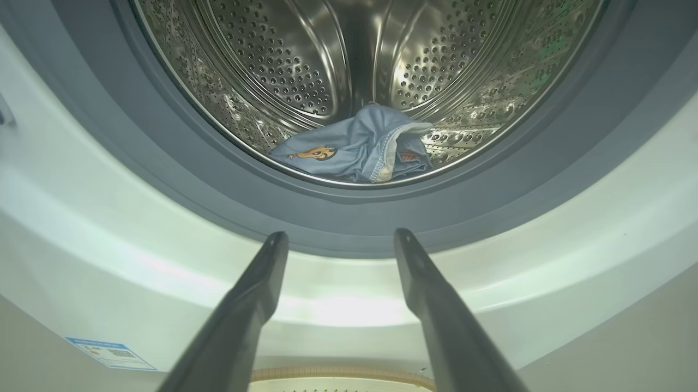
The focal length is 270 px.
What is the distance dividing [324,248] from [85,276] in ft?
0.571

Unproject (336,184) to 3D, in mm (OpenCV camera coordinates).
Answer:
(-11, -4, 242)

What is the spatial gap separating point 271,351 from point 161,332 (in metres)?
0.111

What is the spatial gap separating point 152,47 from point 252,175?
0.331 feet

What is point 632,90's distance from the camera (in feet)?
0.452

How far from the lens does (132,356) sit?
30.0 centimetres

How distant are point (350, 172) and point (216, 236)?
4.74 inches

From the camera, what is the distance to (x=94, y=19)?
11.3 centimetres

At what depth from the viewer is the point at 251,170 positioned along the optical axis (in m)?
0.207

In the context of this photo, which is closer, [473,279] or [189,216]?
[189,216]

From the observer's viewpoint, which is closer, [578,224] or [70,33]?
[70,33]

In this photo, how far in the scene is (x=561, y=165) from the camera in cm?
17.0

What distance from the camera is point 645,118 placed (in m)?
0.138

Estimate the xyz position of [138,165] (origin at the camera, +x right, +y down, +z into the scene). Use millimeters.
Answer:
(-115, -13, 143)

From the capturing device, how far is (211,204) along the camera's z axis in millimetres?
167

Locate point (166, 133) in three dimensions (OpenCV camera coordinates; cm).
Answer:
(-10.4, -3.2, 15.1)

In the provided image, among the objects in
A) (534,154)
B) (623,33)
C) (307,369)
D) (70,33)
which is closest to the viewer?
(70,33)

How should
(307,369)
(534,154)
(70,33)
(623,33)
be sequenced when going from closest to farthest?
(70,33)
(623,33)
(534,154)
(307,369)

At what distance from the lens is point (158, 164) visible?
5.71 inches

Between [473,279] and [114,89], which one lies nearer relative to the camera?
[114,89]

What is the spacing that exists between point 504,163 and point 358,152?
0.387ft

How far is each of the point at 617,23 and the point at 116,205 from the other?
0.316 metres

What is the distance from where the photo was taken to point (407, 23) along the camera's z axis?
1.337 ft
